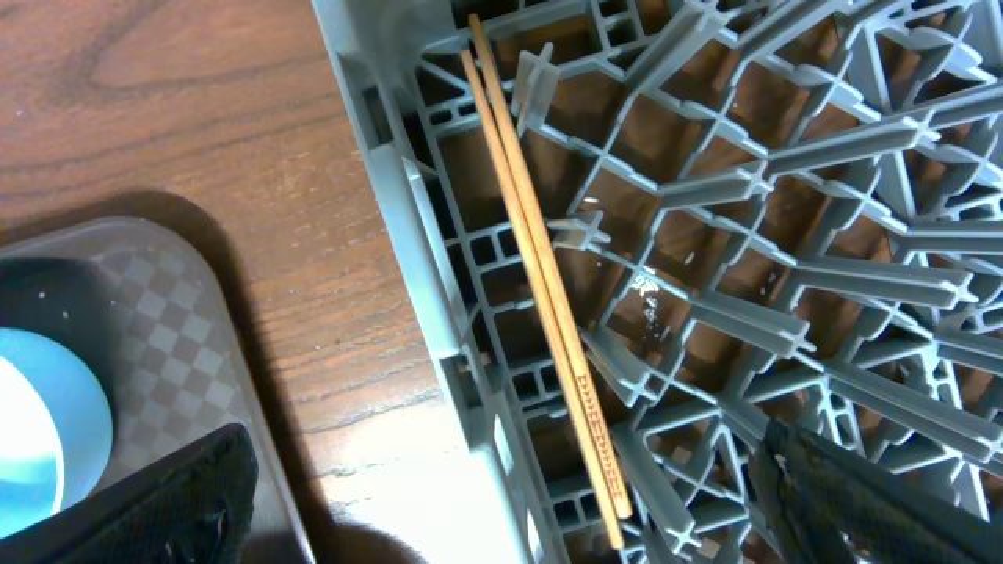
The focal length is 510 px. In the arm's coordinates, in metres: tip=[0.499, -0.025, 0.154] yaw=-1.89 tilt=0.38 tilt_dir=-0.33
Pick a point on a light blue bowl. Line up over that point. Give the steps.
Light blue bowl: at (54, 401)
Spot straight below the gripper: (496, 338)
Offset right in the image: about -0.192 m
Offset up in the image: about -0.025 m
Image right, in the arm's axes = (cos(yaw), sin(yaw)) = (cos(-1.89), sin(-1.89)) = (-0.314, -0.949)
Image up, in the arm's axes = (-sin(yaw), cos(yaw)) = (0.949, -0.314)
Move = offset right * image right + offset up * image up = -0.192 * (-0.314, -0.949) + (-0.025) * (0.949, -0.314) = (0.037, 0.190) m
New position = tip + move = (0.499, -0.025) + (0.037, 0.190) = (0.536, 0.165) m
Length of the move = sqrt(0.037^2 + 0.190^2) = 0.194 m
Already lined up (within 0.02 m)? 0.194 >= 0.02, so no
